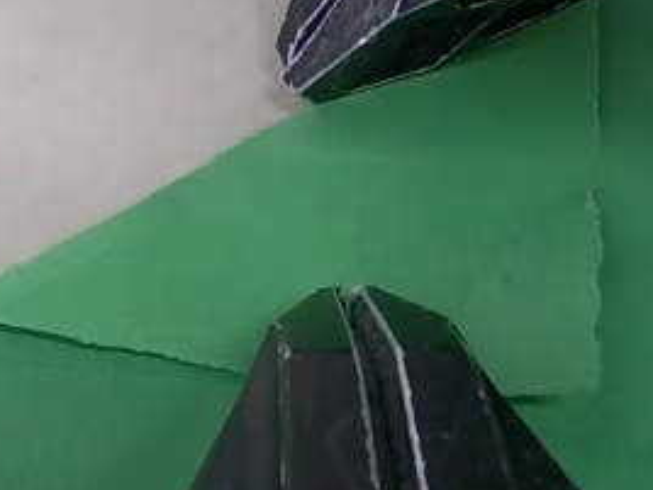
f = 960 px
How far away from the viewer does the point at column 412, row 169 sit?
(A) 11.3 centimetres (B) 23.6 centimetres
A
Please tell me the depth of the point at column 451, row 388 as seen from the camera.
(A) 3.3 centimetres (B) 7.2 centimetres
B
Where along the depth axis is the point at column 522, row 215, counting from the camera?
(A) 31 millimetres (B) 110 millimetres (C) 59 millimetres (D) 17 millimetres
B
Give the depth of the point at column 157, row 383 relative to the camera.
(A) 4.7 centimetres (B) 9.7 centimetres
B
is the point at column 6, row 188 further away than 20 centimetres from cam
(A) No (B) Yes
A
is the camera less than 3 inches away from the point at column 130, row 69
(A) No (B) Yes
A
